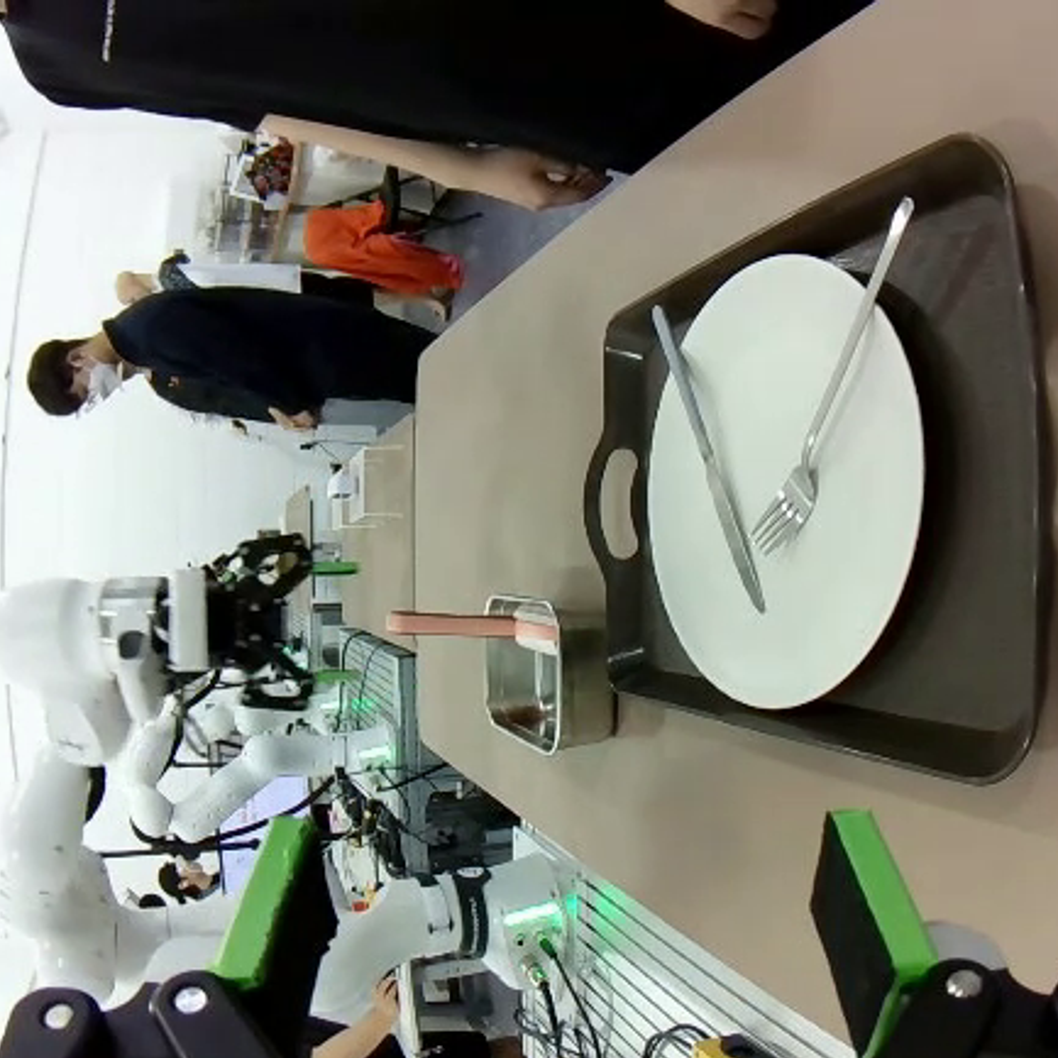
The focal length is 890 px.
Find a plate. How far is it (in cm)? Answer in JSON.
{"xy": [807, 563], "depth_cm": 47.9}
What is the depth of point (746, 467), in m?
0.53
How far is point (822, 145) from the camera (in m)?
0.47
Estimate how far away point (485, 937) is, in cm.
115.2
